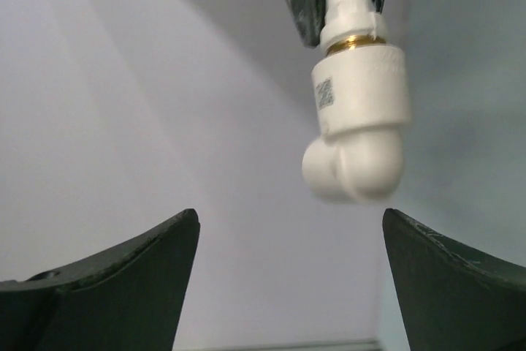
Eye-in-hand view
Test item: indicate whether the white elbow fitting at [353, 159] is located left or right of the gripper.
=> right
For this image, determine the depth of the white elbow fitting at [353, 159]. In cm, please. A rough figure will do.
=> 12
